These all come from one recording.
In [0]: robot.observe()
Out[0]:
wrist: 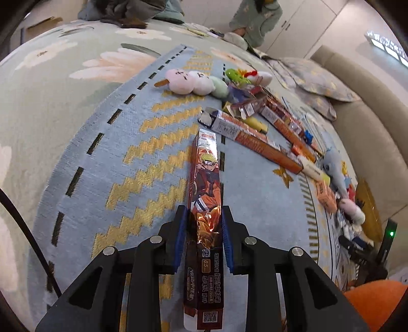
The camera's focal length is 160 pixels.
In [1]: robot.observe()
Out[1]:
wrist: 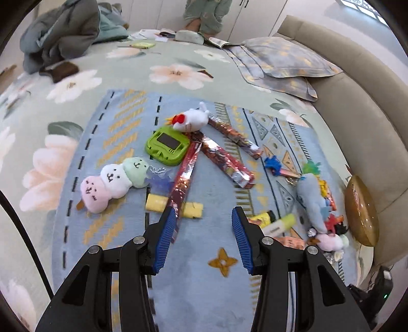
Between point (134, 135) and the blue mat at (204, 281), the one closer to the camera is the blue mat at (204, 281).
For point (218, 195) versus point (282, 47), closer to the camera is point (218, 195).
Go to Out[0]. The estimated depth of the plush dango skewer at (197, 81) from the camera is 20.1 cm.
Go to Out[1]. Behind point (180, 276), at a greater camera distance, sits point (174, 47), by 46.1 cm.
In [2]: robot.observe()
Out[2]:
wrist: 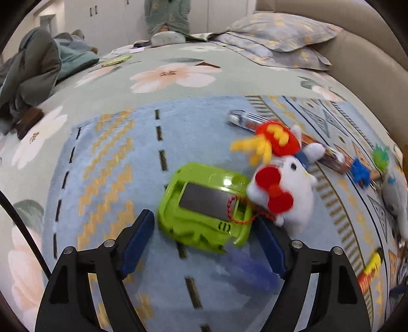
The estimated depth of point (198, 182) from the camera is 11.8 cm.
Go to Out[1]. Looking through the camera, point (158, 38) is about 68.2 cm away.
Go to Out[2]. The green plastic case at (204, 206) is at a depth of 10.7 cm.
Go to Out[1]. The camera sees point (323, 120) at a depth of 62.8 cm.
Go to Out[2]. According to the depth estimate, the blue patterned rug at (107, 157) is 14.9 cm from the camera.
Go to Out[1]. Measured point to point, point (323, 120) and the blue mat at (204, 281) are 90.1 cm apart.
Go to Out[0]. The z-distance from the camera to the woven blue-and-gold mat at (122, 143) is 12.9 cm.
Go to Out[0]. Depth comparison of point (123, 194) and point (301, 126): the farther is point (301, 126).
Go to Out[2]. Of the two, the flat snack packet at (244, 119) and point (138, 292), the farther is the flat snack packet at (244, 119).
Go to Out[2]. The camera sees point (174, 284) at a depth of 8.5 cm.
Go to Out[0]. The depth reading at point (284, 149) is 20.3 cm.
